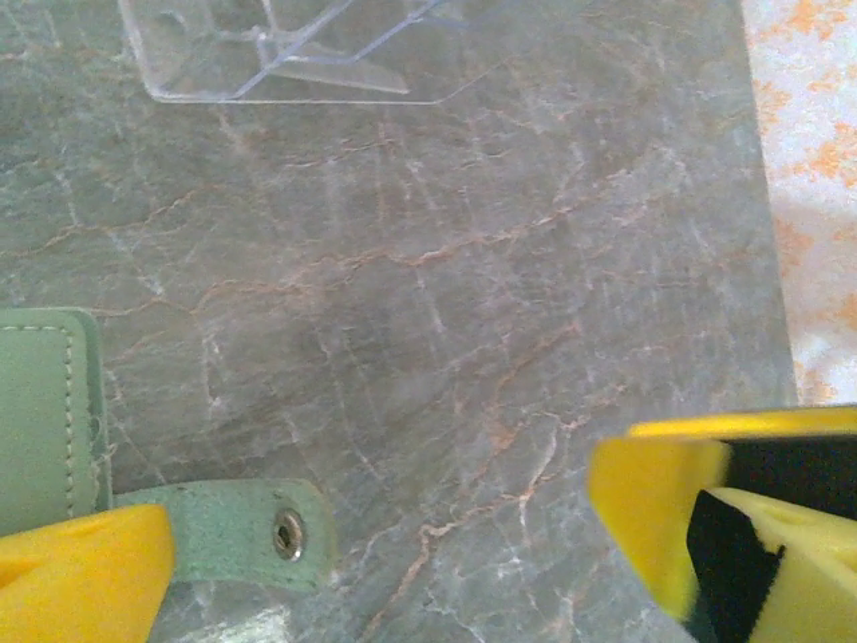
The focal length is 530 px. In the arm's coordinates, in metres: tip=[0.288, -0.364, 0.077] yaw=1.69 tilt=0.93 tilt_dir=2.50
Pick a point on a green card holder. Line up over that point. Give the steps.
Green card holder: pixel (40, 415)
Going straight down, the gripper lands at: (274, 484)
Offset right in the image ≈ -0.053 m
Offset up in the image ≈ 0.018 m
Image right, in the arm's axes = (cos(yaw), sin(yaw)) = (cos(1.69), sin(1.69)) = (-0.119, 0.993)
Image up, in the arm's axes = (-sin(yaw), cos(yaw)) = (-0.993, -0.119)
Move = offset right * image right + offset up * image up = -0.053 * (-0.119, 0.993) + 0.018 * (-0.993, -0.119) = (-0.012, -0.055) m
Target = tip + move = (0.288, -0.364) + (-0.012, -0.055) = (0.276, -0.419) m
Length of the move = sqrt((-0.012)^2 + (-0.055)^2) = 0.056 m
Lined up already (within 0.02 m)? 0.056 >= 0.02, so no
